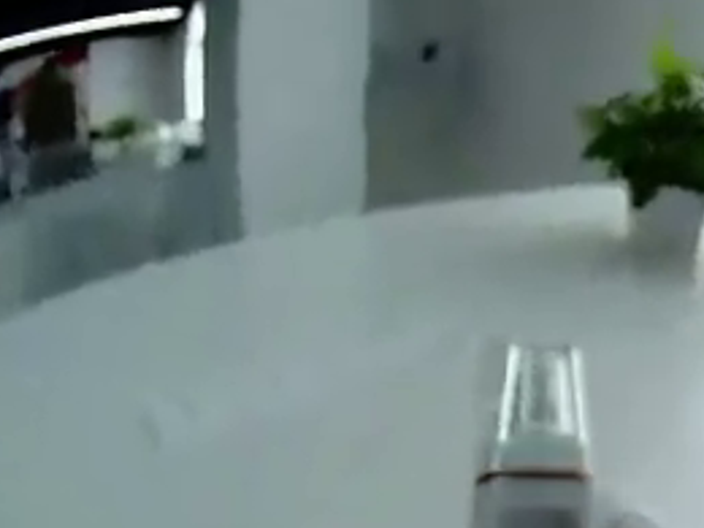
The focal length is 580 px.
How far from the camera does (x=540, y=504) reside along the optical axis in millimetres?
108

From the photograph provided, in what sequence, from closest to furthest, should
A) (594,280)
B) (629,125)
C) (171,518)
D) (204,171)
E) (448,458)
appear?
1. (171,518)
2. (448,458)
3. (594,280)
4. (629,125)
5. (204,171)

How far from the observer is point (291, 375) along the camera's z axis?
57.2 centimetres

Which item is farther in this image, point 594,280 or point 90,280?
point 90,280

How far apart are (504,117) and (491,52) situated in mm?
359

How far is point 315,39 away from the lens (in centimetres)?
265.0

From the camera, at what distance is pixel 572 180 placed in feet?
8.361

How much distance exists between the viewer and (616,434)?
419mm

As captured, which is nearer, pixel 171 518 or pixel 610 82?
pixel 171 518

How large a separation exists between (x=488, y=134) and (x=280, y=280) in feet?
7.400

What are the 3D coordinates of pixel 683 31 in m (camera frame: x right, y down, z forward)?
(1.263, -1.057, 1.984)

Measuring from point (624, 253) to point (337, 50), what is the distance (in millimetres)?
2162

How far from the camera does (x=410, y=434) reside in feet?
1.483

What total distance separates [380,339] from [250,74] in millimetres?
2220

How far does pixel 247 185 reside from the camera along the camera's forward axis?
8.926 ft

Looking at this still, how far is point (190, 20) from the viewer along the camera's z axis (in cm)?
455.7

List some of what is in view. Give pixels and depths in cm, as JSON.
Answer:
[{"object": "round white table", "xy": [136, 518], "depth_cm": 38.3}]

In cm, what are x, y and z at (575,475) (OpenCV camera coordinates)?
(4.8, 4.5, 11.1)
